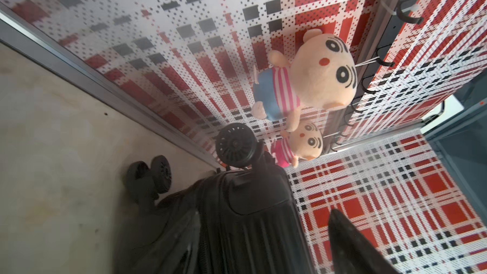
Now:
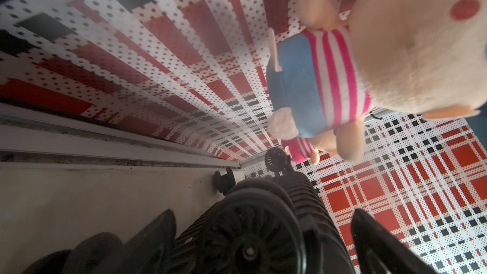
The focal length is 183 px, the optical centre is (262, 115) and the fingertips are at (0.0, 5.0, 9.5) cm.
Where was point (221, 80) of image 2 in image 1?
[229, 94]
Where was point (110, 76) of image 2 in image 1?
[171, 84]
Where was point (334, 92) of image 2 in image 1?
[282, 94]
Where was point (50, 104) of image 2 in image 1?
[137, 96]
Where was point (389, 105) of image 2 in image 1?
[307, 102]
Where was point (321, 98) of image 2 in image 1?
[276, 97]
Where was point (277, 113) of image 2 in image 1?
[256, 104]
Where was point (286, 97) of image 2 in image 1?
[260, 96]
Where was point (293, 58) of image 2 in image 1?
[264, 78]
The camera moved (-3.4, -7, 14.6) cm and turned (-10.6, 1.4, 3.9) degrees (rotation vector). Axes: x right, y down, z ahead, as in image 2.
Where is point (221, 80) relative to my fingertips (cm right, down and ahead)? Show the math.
Same point in image 1: (229, 94)
Lens distortion: small
Without the rotation = (229, 94) rotated by (10.6, -1.4, -3.9) degrees = (220, 61)
Disparity in y = 61 - 80 = -19 px
Pixels from centre = 61 - 115 = -54 px
Depth = (focal length × move down - pixels from centre × move ahead) / disparity = (183 × (-7) - (-54) × 14.6) / (-19) = (-1281 - (-788.4)) / (-19) = -492.6 / (-19) = 25.9 cm
Right of the camera ≈ -5.8 cm
Down from the camera ≈ -4.6 cm
From the fingertips = (right, down, depth) - fingertips = (-5.8, -4.6, 25.9) - (0.0, 5.0, 9.5) = (-5.8, -9.6, 16.4) cm
Is that point where the fingertips would close? no
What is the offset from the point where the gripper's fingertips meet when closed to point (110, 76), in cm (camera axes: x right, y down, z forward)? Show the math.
Same point in image 1: (171, 84)
Lens distortion: small
Without the rotation = (171, 84) rotated by (10.6, -1.4, -3.9) degrees = (158, 54)
Disparity in x = 158 - 110 = 48 px
Pixels from centre = 158 - 262 = -104 px
Depth = (focal length × move right - pixels from centre × move ahead) / disparity = (183 × (-3.4) - (-104) × 14.6) / 48 = (-622.2 - (-1518.4)) / 48 = 896.2 / 48 = 18.7 cm
Right of the camera ≈ -15.6 cm
Down from the camera ≈ -3.7 cm
From the fingertips = (right, down, depth) - fingertips = (-15.6, -3.7, 18.7) - (0.0, 5.0, 9.5) = (-15.6, -8.7, 9.2) cm
Is that point where the fingertips would close? no
